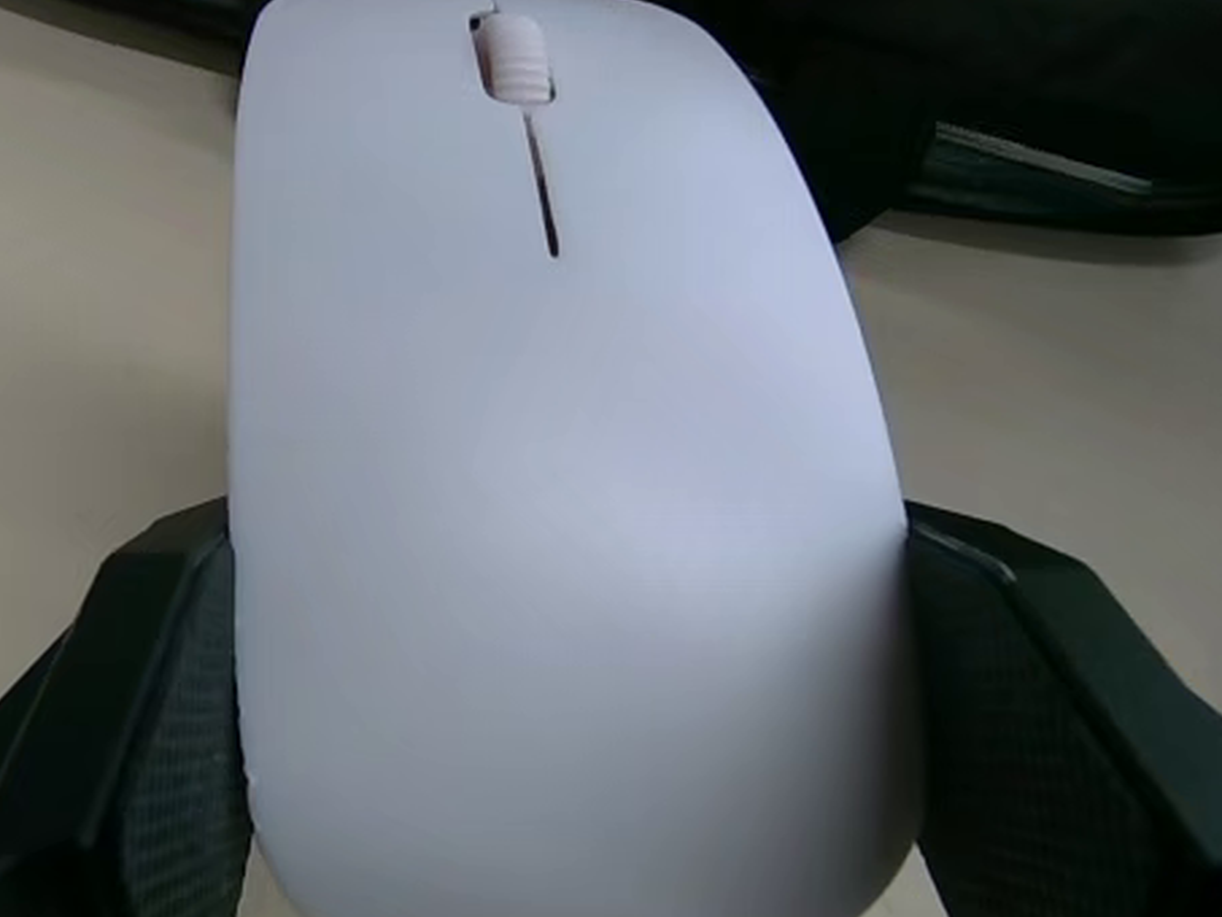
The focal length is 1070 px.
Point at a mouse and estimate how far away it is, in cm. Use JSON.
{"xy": [578, 672], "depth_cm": 7.3}
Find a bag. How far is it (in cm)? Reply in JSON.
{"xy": [1069, 44], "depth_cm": 25.2}
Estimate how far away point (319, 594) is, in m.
0.074
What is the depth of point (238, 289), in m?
0.085
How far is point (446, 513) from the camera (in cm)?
7.5
